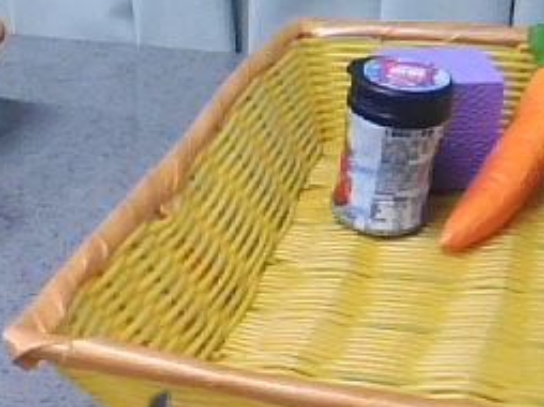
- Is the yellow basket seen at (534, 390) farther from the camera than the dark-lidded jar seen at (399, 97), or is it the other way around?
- The dark-lidded jar.
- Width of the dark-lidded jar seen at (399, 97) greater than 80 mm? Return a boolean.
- False
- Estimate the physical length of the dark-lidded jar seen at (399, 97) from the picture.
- 84 mm.
